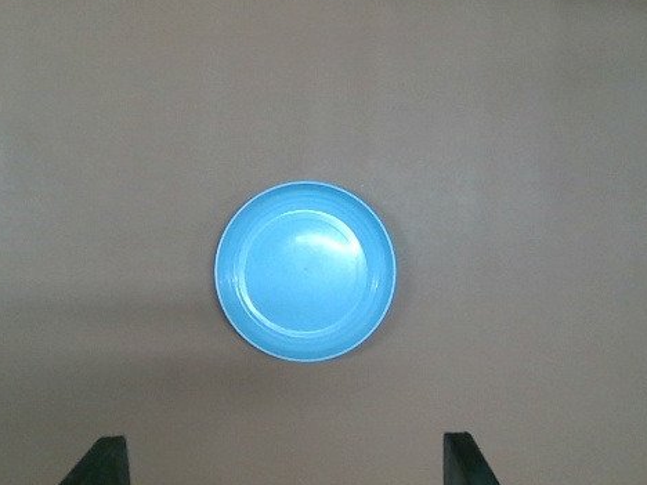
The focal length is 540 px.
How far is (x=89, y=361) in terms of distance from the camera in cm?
60.1

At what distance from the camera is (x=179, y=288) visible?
1.982 feet

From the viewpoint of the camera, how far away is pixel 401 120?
0.611 meters

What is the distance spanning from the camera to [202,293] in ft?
1.983

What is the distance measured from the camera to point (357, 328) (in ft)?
1.939

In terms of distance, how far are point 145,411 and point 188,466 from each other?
0.079 metres

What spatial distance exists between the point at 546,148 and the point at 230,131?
362 millimetres

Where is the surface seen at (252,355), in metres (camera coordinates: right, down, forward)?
(-0.081, 0.128, 0.604)

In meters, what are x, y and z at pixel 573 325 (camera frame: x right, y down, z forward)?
(0.285, 0.095, 0.609)

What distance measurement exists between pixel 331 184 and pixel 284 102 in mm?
107

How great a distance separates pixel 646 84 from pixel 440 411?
445mm

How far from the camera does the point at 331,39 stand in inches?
24.08

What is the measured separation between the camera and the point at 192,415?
0.601m

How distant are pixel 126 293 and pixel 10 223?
155 millimetres

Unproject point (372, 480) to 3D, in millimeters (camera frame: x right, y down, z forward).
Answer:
(55, 270, 603)

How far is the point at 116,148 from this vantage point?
606mm

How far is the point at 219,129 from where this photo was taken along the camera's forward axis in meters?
0.608

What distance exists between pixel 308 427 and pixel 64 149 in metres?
0.421
